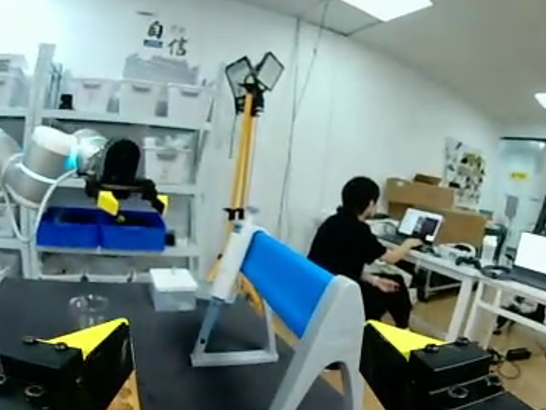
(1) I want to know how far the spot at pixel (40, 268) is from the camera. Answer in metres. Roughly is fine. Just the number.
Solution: 1.73
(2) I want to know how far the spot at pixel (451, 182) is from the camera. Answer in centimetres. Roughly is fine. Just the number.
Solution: 407
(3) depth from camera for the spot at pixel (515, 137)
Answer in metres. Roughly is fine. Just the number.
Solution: 4.56
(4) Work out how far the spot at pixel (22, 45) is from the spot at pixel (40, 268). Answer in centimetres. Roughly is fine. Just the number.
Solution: 176
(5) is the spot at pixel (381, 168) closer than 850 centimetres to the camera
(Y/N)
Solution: Y
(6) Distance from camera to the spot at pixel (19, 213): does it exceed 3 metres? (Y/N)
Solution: N
